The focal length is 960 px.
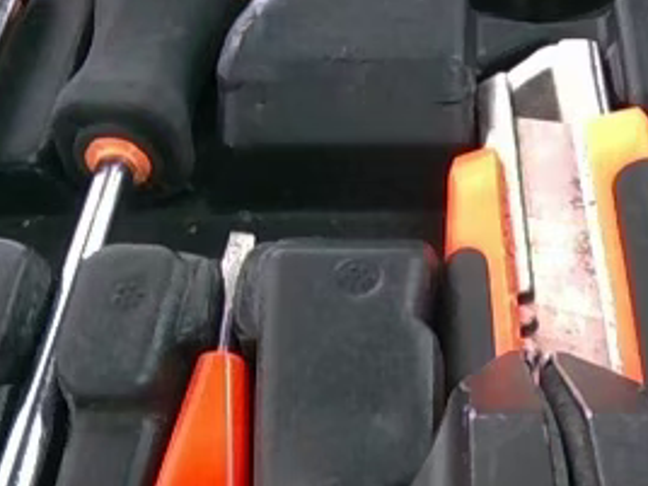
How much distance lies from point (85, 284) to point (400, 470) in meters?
0.04

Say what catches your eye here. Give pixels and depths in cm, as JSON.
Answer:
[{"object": "utility knife", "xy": [569, 189], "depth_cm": 12.3}]

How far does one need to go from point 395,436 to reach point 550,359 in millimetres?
18

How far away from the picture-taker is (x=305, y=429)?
0.10 meters

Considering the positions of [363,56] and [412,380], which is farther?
[363,56]

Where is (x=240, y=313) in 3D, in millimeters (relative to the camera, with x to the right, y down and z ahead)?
(-10, 8, 114)

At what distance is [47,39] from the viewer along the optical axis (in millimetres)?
158

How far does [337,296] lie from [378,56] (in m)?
0.04

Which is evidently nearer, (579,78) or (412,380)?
(412,380)

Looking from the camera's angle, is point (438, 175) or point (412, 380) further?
point (438, 175)

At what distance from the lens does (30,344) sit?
0.12 meters

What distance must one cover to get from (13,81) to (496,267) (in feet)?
0.26

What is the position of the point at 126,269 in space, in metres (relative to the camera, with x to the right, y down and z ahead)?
(-0.023, 0.003, 0.118)

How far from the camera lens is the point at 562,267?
116mm

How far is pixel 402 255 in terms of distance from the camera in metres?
0.12

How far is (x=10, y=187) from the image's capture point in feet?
0.47

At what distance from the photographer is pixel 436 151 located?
0.14m

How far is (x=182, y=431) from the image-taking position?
105 mm
